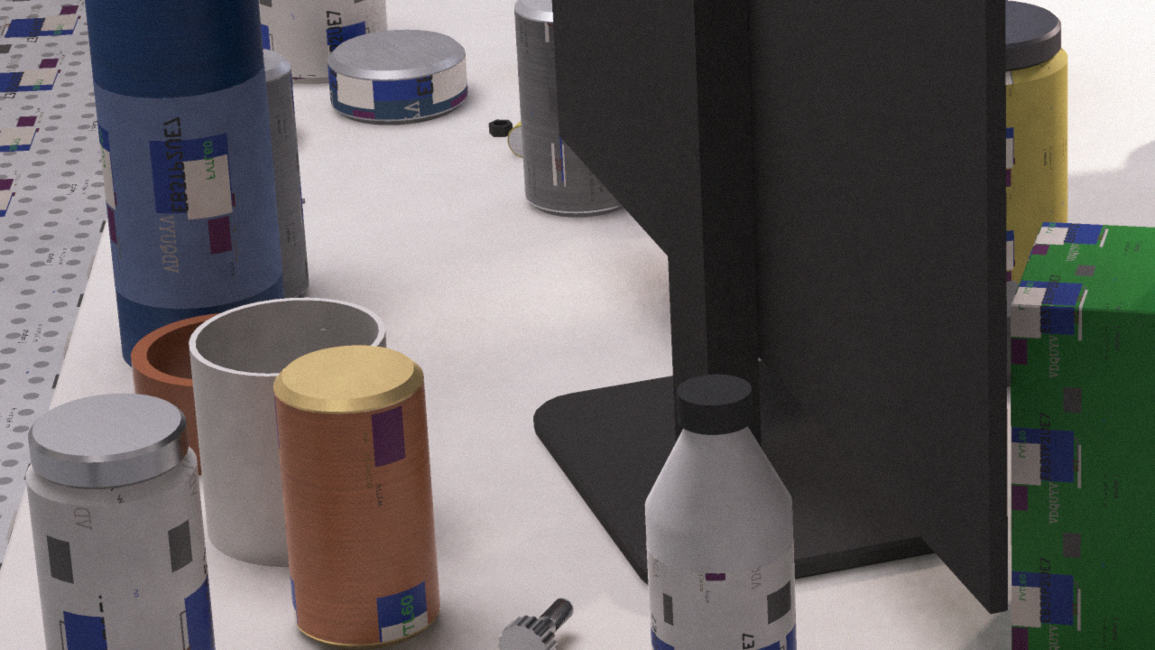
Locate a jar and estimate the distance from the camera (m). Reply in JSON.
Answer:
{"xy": [118, 526], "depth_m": 1.512}

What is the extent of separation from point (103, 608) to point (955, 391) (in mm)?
357

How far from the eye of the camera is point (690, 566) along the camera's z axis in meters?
1.495

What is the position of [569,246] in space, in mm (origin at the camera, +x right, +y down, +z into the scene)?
(-4, -44, 2085)

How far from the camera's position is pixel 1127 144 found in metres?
2.186

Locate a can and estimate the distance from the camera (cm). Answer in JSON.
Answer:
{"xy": [397, 77], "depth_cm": 226.3}

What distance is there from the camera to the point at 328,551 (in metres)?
1.637

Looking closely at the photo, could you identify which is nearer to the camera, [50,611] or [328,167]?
[50,611]

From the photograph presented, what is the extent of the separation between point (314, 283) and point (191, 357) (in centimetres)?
32.6

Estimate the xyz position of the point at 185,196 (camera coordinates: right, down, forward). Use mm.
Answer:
(-199, -65, 1900)

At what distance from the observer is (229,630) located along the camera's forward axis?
1681 millimetres

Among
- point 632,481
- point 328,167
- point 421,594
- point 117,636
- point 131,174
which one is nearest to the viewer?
point 117,636

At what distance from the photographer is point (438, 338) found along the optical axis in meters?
1.975

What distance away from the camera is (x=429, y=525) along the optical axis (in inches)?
65.20

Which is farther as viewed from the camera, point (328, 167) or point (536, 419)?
point (328, 167)

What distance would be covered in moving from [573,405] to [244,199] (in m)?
0.205

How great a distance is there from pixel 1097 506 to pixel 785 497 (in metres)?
0.151

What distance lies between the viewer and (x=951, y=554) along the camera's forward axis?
153.7 centimetres

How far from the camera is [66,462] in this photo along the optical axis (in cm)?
150.6
